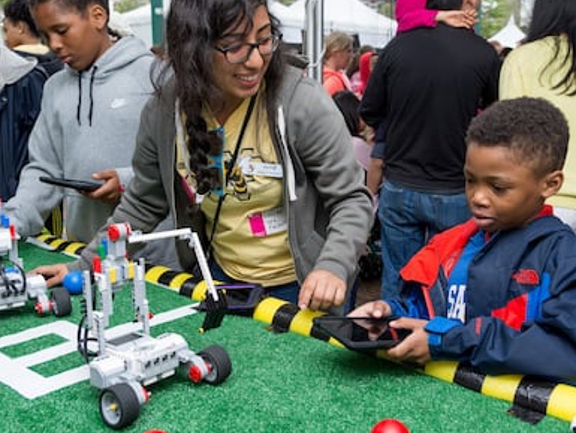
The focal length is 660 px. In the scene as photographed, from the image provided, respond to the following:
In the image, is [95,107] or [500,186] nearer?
[500,186]

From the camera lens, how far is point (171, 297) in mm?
2004

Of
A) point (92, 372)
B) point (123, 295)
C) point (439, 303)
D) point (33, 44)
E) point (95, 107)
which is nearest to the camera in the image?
point (92, 372)

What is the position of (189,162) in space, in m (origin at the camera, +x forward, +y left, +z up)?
(1.90, 0.28, 0.16)

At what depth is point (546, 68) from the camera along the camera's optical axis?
8.23ft

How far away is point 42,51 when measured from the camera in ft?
15.4

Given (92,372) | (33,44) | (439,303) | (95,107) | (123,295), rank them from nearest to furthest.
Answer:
(92,372) → (439,303) → (123,295) → (95,107) → (33,44)

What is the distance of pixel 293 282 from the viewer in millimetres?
2016

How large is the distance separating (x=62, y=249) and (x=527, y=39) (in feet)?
6.74

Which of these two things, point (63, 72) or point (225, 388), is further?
point (63, 72)

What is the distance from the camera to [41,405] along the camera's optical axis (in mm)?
1316

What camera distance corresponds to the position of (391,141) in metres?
3.21

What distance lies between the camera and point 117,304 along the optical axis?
195cm

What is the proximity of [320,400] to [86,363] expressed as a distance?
565 mm

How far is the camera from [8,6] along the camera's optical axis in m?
5.19

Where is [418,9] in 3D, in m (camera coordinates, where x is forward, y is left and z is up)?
(3.14, -0.64, 1.01)

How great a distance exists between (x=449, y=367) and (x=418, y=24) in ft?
7.03

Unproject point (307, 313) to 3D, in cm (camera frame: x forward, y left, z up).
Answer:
(167, -5, -25)

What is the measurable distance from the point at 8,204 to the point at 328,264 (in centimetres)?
137

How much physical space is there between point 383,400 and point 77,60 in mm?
1787

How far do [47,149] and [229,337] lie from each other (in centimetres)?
137

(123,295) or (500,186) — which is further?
(123,295)

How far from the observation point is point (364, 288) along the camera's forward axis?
16.6 feet
